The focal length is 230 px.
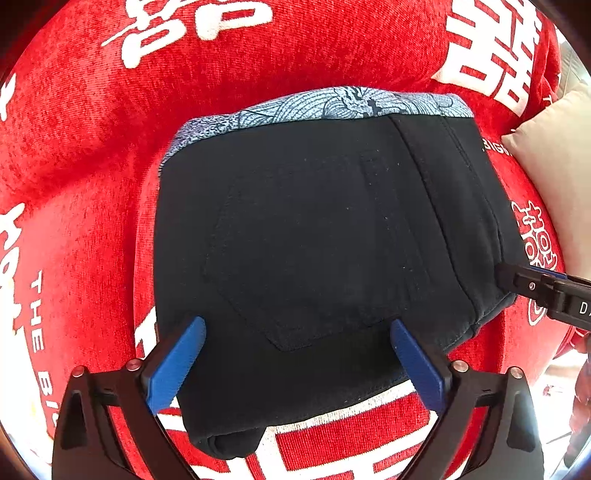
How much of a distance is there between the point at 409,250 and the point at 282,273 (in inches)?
2.70

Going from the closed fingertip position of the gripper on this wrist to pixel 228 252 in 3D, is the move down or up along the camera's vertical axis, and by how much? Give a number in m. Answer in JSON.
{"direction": "up", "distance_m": 0.034}

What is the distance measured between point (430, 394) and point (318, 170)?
0.396ft

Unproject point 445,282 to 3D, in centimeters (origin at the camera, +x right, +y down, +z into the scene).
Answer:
(8.2, 1.7, 10.7)

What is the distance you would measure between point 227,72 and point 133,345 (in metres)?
0.271

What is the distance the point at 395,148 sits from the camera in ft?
0.409

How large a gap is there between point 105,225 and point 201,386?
21.2 centimetres

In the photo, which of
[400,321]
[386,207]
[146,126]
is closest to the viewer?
[400,321]

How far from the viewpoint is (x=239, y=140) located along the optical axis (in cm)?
12.7

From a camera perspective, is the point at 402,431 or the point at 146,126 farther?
the point at 146,126

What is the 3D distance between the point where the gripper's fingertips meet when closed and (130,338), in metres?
0.169

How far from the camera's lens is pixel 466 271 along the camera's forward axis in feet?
0.352

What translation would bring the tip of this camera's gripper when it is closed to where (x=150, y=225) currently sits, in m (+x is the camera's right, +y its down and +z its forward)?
(-0.148, -0.061, 0.063)

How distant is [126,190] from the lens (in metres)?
0.205

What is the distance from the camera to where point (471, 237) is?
110 millimetres

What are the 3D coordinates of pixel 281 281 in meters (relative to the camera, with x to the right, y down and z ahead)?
(-0.008, 0.015, 0.110)

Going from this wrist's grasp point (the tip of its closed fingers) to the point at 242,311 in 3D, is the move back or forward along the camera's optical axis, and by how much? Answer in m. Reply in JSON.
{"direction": "back", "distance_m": 0.024}

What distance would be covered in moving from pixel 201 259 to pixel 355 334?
0.285 ft

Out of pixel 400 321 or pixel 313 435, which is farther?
pixel 313 435

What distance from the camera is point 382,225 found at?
115mm

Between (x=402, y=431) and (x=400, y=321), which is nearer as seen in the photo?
(x=400, y=321)

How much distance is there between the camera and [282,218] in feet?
0.382

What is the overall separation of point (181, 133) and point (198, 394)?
0.551 feet

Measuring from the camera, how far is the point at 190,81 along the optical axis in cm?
14.9

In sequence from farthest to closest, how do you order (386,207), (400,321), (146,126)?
(146,126), (386,207), (400,321)

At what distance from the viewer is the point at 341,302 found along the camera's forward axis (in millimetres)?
107

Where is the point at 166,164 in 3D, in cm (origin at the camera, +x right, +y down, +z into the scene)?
(-9.1, -6.0, 13.1)
